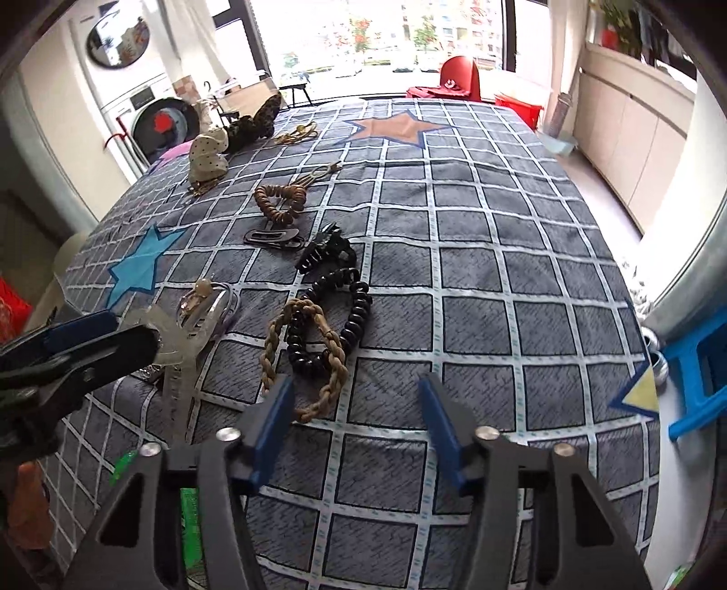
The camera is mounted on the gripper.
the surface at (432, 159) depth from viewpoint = 24 centimeters.
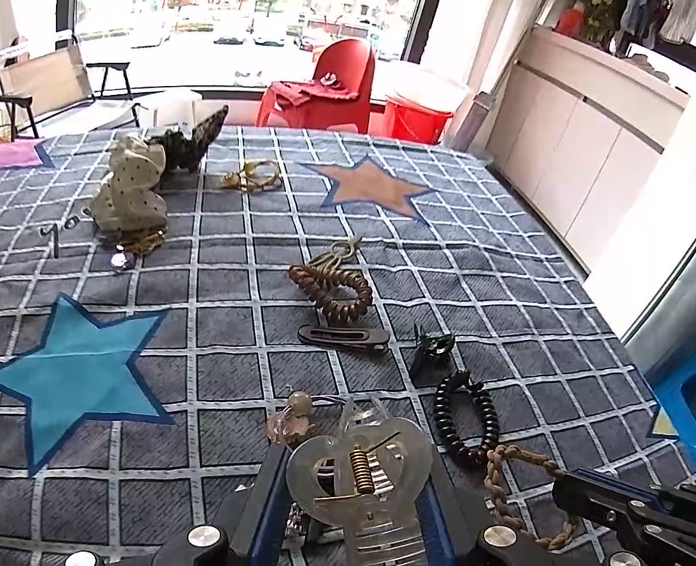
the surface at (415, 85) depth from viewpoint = 181 centimeters.
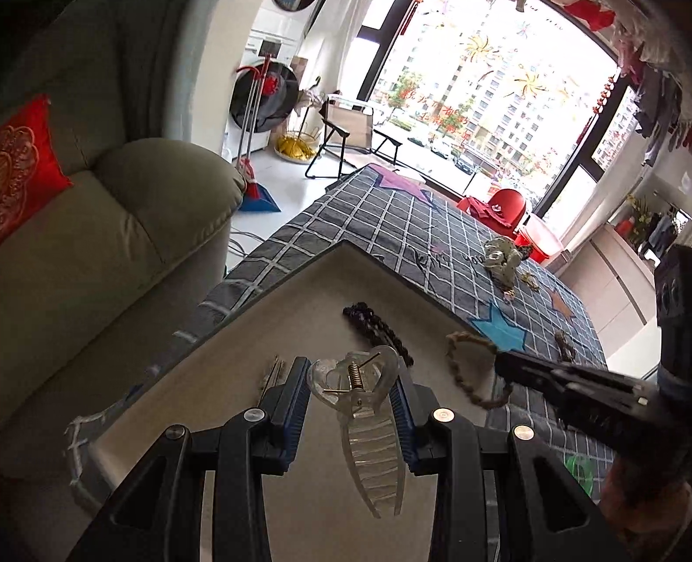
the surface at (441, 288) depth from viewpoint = 35 centimeters.
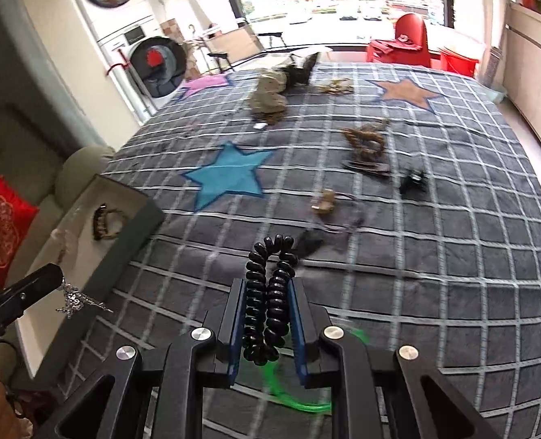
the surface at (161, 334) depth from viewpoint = 20 centimeters.
